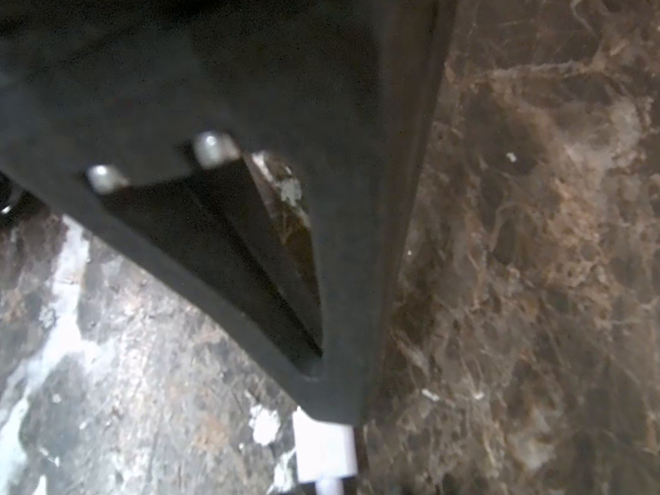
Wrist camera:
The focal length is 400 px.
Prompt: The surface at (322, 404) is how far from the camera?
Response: The camera is separated from the surface at (322, 404) by 8.7 cm.

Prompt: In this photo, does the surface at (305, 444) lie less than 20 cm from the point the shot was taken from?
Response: yes

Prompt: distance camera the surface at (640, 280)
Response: As far as I can tell, the surface at (640, 280) is 11.2 cm from the camera.

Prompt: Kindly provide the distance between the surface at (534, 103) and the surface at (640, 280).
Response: The surface at (640, 280) lies at a distance from the surface at (534, 103) of about 6.2 cm.

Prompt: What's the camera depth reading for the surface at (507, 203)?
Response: The surface at (507, 203) sits 12.3 cm from the camera.

